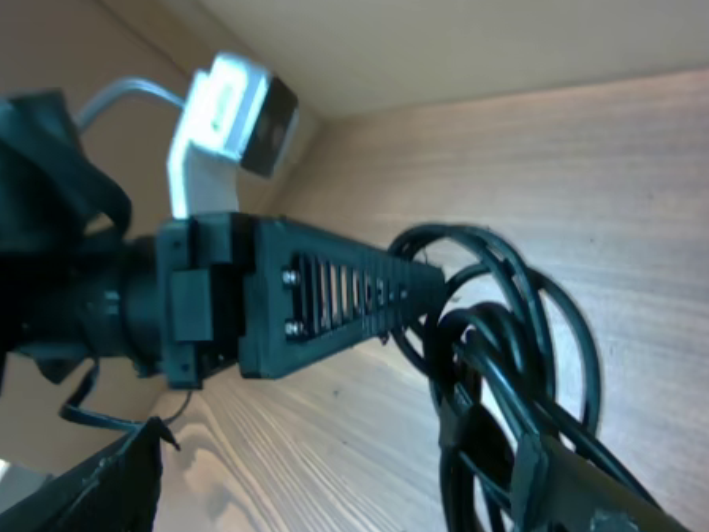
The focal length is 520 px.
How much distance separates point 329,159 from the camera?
90.0 centimetres

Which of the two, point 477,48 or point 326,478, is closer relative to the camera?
point 326,478

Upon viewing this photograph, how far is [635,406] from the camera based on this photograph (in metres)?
0.378

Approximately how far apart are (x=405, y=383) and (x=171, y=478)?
43.1 centimetres

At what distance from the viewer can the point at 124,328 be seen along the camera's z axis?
214mm

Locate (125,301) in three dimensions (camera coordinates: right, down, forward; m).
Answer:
(-0.096, 0.015, 0.213)

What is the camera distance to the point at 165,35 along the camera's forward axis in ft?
2.714

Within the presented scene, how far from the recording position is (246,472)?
0.639m

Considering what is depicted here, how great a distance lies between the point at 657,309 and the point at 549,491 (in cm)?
38.0

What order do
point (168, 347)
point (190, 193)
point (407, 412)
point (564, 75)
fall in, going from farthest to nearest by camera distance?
point (564, 75) > point (407, 412) > point (190, 193) > point (168, 347)

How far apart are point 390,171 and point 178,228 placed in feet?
1.948

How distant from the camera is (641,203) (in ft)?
1.497

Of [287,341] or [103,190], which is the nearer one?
[287,341]

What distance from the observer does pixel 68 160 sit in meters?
0.212

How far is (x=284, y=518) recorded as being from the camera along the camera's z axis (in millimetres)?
558

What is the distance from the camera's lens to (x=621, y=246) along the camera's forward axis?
0.449m

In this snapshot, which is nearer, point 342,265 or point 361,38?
point 342,265

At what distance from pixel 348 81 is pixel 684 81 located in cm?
48.9

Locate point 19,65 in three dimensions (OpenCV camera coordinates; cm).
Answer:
(-47.9, -28.7, 72.1)

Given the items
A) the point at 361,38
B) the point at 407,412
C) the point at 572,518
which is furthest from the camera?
the point at 361,38

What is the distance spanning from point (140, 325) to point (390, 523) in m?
0.353

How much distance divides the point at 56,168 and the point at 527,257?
0.423m

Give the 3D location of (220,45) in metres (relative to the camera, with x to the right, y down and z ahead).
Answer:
(-0.230, -0.380, 0.878)
